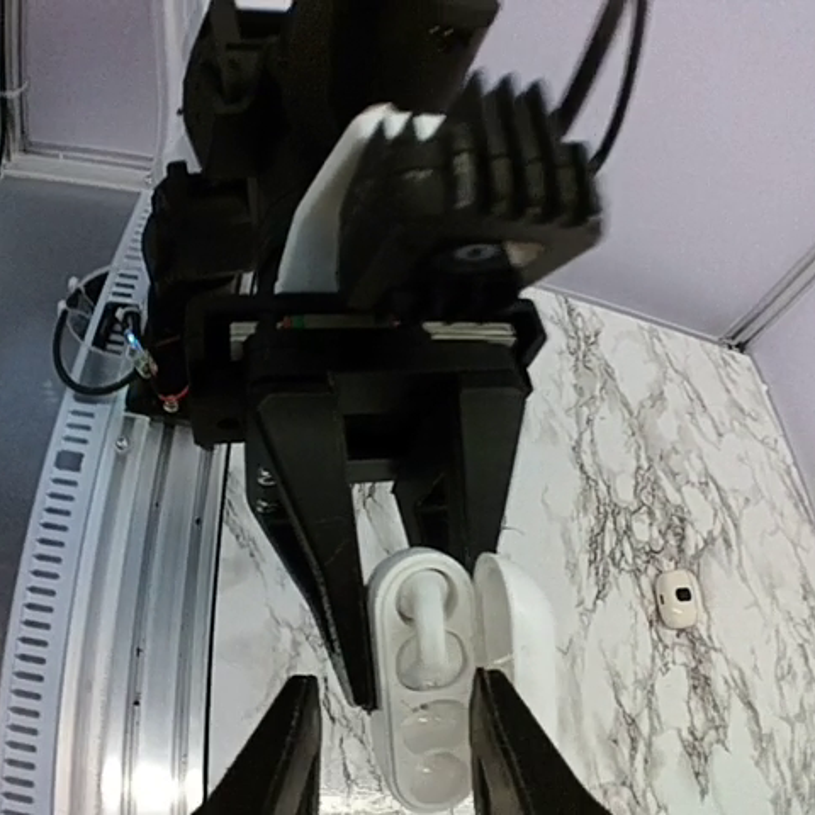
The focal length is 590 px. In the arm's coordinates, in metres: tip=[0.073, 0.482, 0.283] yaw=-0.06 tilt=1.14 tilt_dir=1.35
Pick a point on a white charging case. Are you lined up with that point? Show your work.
White charging case: at (498, 615)
Going straight down, the gripper lands at: (244, 755)
Offset right in the picture ≈ 0.024 m
Offset up in the picture ≈ 0.019 m
Picture right, in the arm's axes = (cos(yaw), sin(yaw)) = (cos(-0.06), sin(-0.06)) = (0.998, -0.060)
Picture up, in the arm's axes = (-sin(yaw), cos(yaw)) = (0.060, 0.998)
Move = offset right × picture right + offset up × picture up = 0.024 × (0.998, -0.060) + 0.019 × (0.060, 0.998) = (0.025, 0.018) m
Goal = tip + move = (0.073, 0.482) + (0.025, 0.018) = (0.098, 0.500) m
Distance to move = √(0.025² + 0.018²) = 0.031 m
Lined up (within 0.02 m)? 0.031 ≥ 0.02, so no
